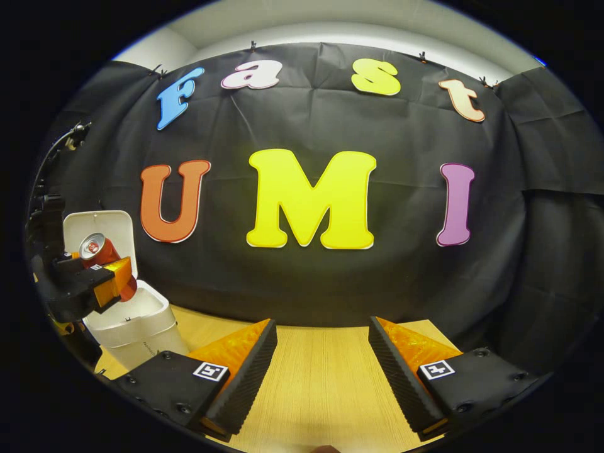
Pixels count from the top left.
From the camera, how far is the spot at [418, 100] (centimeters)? About 57.8 centimetres
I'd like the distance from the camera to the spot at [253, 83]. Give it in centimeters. About 65.5 centimetres
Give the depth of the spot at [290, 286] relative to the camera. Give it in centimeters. About 68.1 centimetres
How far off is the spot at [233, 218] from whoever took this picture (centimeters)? About 68.1 centimetres
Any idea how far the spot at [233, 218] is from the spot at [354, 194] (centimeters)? About 41.7 centimetres
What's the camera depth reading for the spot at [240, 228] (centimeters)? About 68.1 centimetres
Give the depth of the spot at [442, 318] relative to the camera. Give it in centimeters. About 64.2 centimetres
